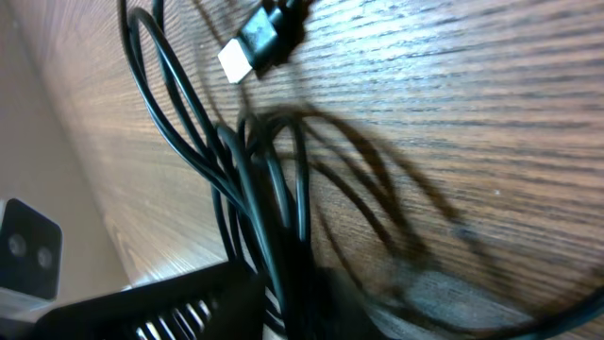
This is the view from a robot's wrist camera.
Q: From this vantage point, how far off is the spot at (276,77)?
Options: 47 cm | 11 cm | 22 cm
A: 11 cm
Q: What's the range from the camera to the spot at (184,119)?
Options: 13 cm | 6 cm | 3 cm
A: 13 cm
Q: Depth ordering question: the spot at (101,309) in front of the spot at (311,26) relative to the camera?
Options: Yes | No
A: No
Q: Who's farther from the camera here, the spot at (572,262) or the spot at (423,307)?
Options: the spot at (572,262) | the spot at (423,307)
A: the spot at (423,307)
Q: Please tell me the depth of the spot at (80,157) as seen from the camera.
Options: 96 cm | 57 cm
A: 57 cm
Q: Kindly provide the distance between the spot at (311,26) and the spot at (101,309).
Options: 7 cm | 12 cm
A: 12 cm
